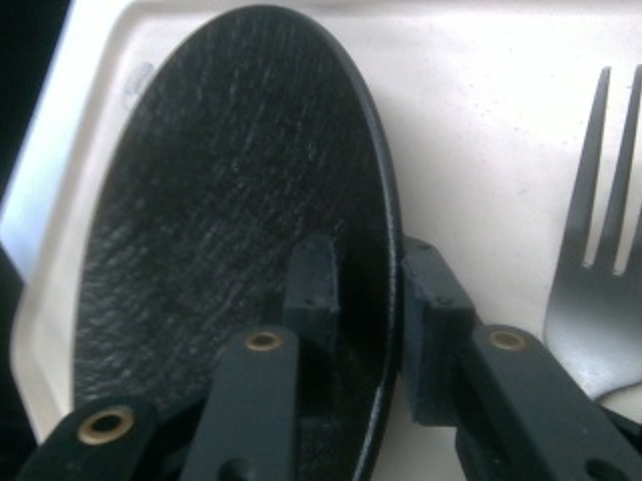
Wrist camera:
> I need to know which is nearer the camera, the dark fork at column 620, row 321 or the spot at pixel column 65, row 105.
dark fork at column 620, row 321
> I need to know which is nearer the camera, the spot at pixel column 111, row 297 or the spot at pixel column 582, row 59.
spot at pixel column 582, row 59
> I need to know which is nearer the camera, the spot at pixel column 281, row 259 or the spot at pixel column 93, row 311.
spot at pixel column 281, row 259
